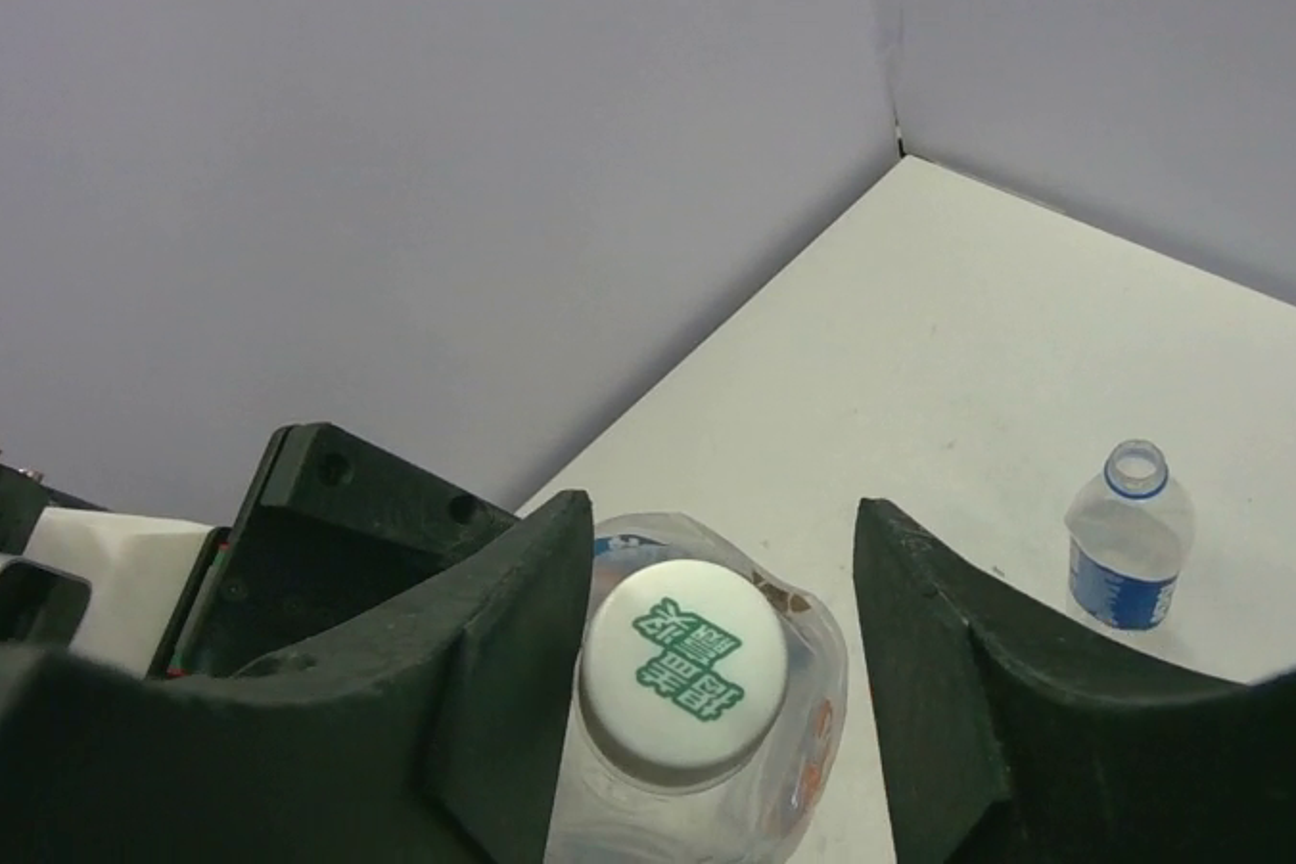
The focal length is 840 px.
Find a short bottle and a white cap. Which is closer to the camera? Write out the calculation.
Short bottle: at (1130, 518), depth ≈ 44.6 cm
White cap: at (685, 654), depth ≈ 11.8 cm
Depths: 11.8 < 44.6
Closer: white cap
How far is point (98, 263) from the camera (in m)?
0.505
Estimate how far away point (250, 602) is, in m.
0.188
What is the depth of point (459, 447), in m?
0.750
